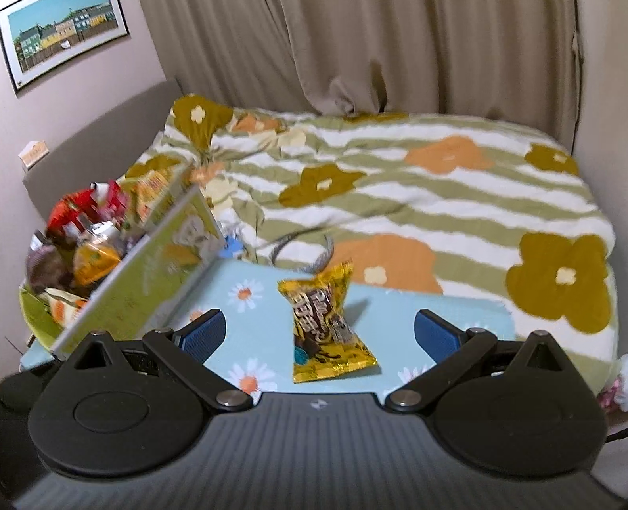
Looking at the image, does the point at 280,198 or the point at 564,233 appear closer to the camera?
the point at 564,233

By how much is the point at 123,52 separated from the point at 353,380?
1918 mm

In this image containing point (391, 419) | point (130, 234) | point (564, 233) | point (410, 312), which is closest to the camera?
point (391, 419)

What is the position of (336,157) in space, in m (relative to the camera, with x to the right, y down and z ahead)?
(0.079, -0.339, 0.986)

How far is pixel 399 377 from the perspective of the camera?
264 mm

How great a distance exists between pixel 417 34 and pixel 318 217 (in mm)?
921

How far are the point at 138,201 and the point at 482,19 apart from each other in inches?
51.42

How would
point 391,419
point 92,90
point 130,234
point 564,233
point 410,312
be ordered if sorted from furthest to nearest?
point 92,90 > point 564,233 > point 130,234 > point 410,312 > point 391,419

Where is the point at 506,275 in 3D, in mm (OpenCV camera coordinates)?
(391, 45, 507)

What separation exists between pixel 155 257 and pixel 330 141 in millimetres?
898

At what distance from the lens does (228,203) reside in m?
0.895

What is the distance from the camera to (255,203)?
857 millimetres

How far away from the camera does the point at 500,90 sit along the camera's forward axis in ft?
3.014

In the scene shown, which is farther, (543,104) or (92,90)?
(92,90)

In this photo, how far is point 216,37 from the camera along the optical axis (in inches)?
47.51

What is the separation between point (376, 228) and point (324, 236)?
129 millimetres

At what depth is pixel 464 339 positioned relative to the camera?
0.292 ft

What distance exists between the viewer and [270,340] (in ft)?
1.078

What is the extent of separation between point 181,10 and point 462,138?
1598 millimetres

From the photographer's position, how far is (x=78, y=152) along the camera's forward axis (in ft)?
3.291

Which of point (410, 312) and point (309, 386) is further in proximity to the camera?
point (410, 312)

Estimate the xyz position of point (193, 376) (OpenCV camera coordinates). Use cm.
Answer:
(-3.1, 3.2, 6.7)

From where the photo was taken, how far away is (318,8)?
36.39 inches
